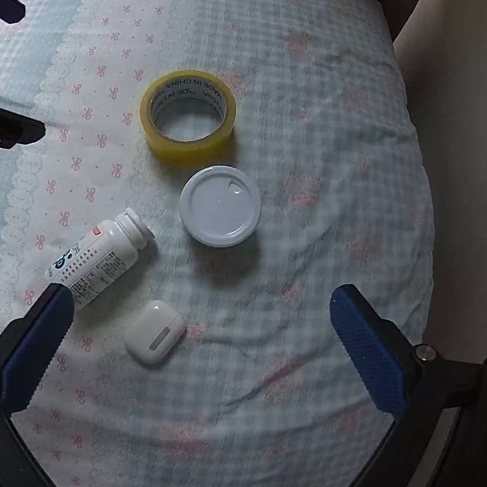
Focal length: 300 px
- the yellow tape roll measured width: 93 mm
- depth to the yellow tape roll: 307 mm
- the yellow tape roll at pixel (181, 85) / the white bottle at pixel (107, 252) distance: 187 mm
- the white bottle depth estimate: 246 mm
